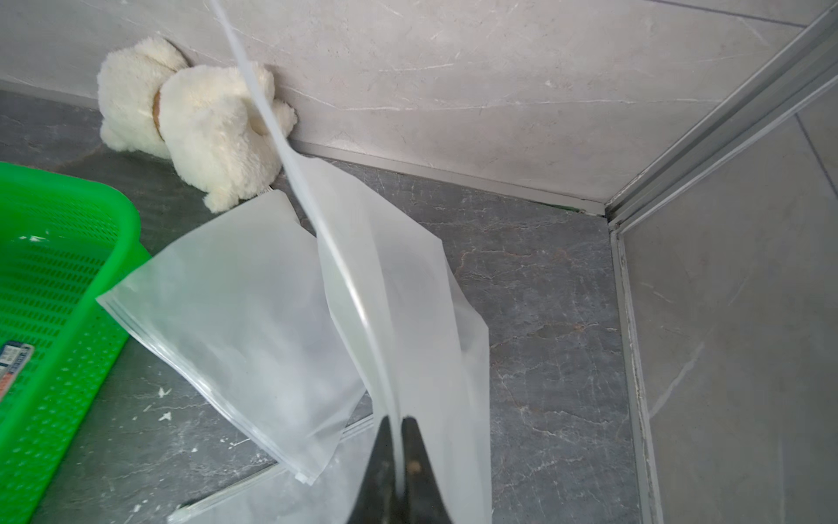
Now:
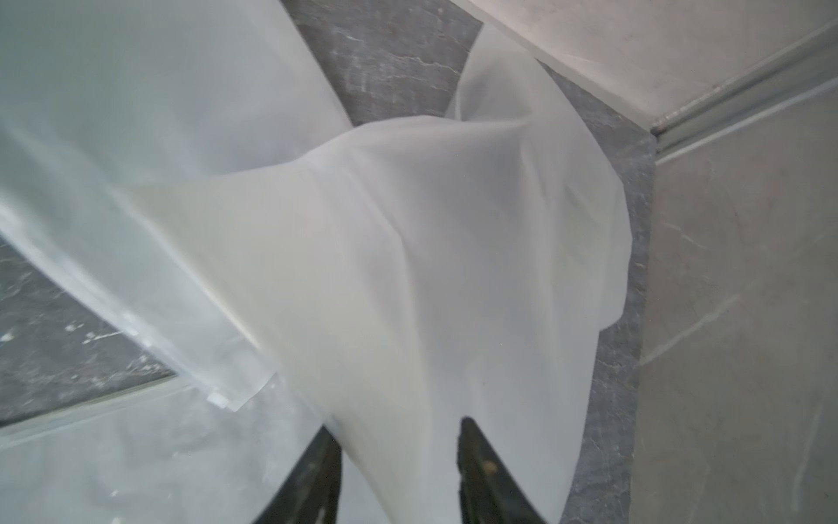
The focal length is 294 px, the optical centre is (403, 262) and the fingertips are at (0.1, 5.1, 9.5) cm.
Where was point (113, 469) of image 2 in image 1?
out of view
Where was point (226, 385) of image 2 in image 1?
[305, 467]
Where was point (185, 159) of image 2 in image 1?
[275, 337]
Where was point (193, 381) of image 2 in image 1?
[286, 466]
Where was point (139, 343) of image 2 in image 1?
[258, 445]
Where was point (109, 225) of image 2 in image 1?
[245, 381]
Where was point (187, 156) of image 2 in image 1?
[276, 335]
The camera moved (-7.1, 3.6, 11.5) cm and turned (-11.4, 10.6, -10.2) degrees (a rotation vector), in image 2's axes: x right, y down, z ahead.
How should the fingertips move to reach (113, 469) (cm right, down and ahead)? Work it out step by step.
In image 1: out of view, so can't triangulate
Depth by eye: about 15.9 cm
Right of the camera: about -15.7 cm
Down from the camera: about 10.5 cm
Offset = (right, down, depth) - fingertips = (-15.7, 10.5, 15.9) - (0.1, 5.1, 9.5) = (-15.8, 5.4, 6.4) cm
Would closing now pinch that exact spot? no
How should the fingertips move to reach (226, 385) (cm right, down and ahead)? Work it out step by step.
In image 1: (305, 467)
Lens distortion: small
Without the rotation = (305, 467) rotated by (11.4, -10.6, 10.2) degrees = (224, 380)
Disparity in y = 380 - 385 = -5 px, too small to triangulate
Depth by eye: about 17.3 cm
Right of the camera: about -10.4 cm
Down from the camera: about 6.8 cm
Offset = (right, down, depth) - fingertips = (-10.4, 6.8, 17.3) - (0.1, 5.1, 9.5) = (-10.5, 1.7, 7.8) cm
Would closing now pinch that exact spot? no
